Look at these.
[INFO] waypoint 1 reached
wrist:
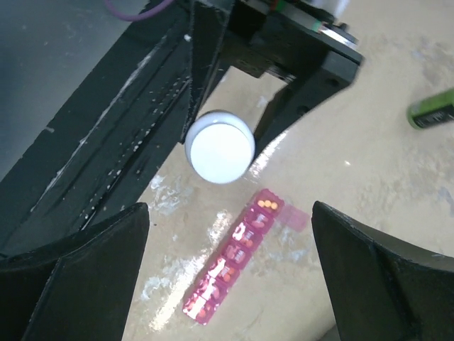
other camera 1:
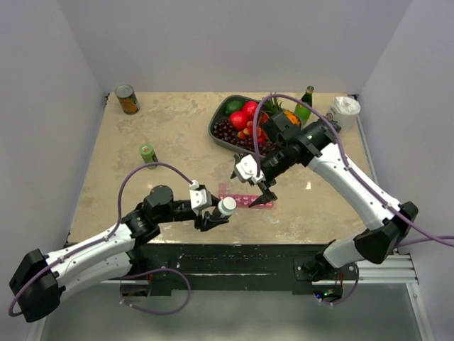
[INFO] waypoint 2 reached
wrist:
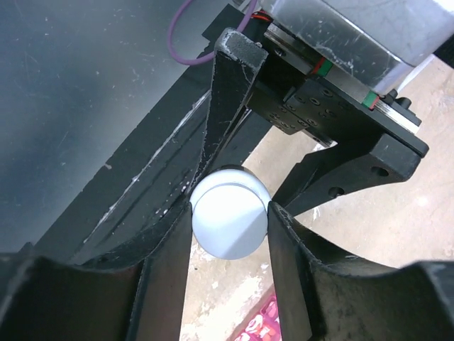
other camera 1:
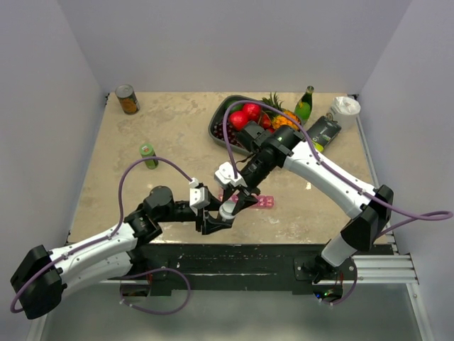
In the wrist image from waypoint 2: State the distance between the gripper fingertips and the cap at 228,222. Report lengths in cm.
1.2 cm away.

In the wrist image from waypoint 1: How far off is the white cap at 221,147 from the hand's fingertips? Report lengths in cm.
Estimated at 4.3 cm.

